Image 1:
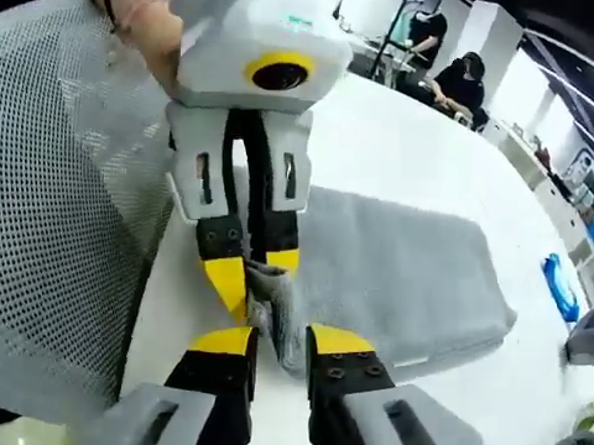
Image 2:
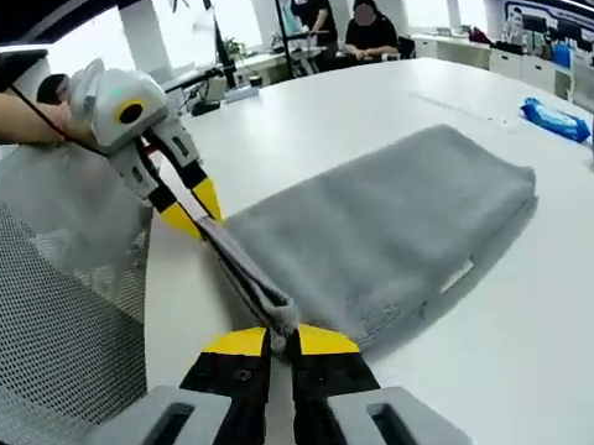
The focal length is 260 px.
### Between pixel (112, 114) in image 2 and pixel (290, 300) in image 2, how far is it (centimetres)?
19.5

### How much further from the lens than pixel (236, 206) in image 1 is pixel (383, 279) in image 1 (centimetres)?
9.0

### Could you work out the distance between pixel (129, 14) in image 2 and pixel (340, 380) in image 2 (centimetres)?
528.5

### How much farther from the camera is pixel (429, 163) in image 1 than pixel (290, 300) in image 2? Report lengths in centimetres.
31.0

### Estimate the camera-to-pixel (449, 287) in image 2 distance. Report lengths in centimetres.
16.5

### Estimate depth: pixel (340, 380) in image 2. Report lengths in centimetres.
6.8

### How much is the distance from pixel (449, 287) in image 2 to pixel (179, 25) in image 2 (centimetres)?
495.3

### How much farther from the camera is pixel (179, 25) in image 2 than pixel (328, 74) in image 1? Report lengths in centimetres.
306.6

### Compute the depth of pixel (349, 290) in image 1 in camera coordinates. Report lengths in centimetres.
21.0

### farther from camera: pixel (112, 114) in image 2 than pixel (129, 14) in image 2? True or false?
false

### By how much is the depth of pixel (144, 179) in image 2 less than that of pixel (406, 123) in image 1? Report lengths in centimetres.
35.6

